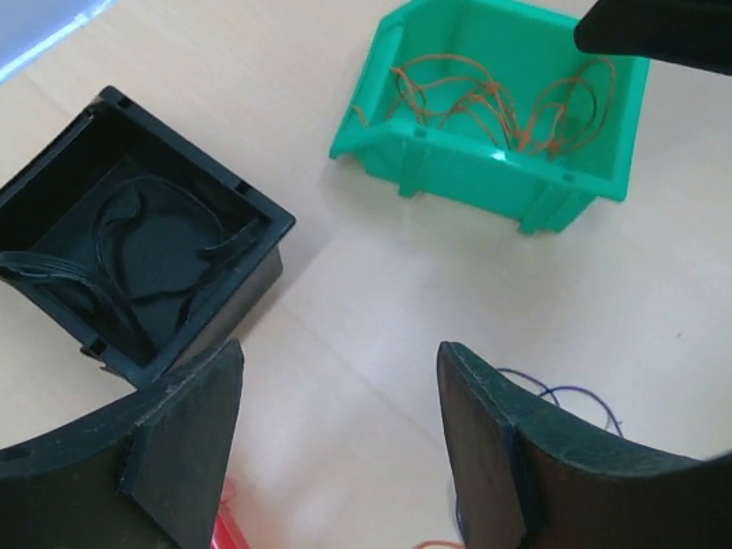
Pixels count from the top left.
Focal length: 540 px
Question: Taking the black plastic bin at (127, 235) as the fixed target, in which direction, right or left, must the green plastic bin at (523, 42) travel within the frame? Return JSON.
Answer: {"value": "left"}

Question: If the robot picked up the black plastic bin at (127, 235) and carried it over to the green plastic bin at (523, 42), would it move up or down in the image? Return JSON.
Answer: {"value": "up"}

